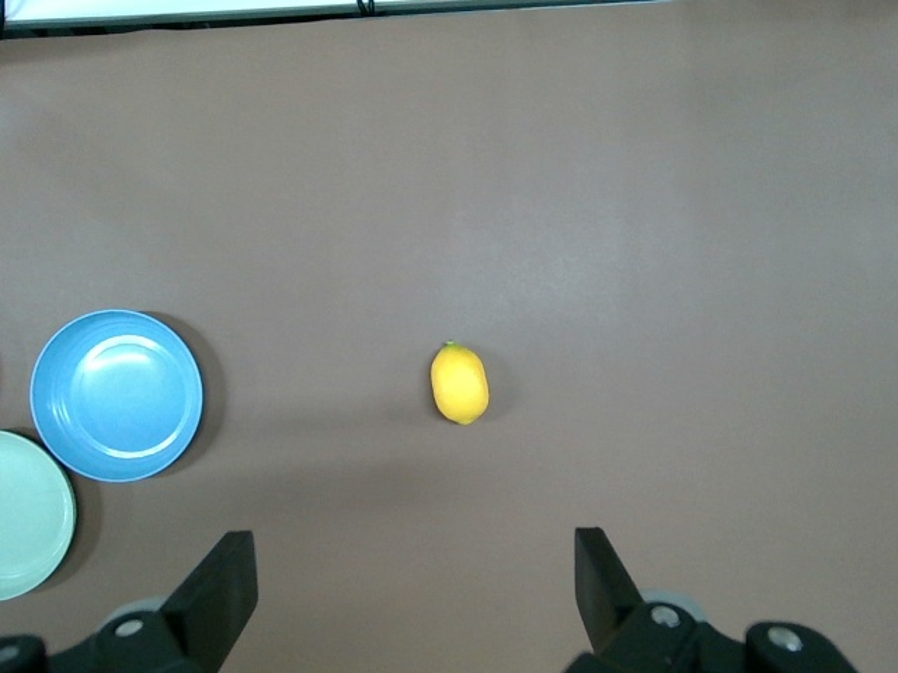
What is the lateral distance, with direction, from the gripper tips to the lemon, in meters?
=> Right by 0.019 meters
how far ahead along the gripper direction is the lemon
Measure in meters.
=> 0.399 meters
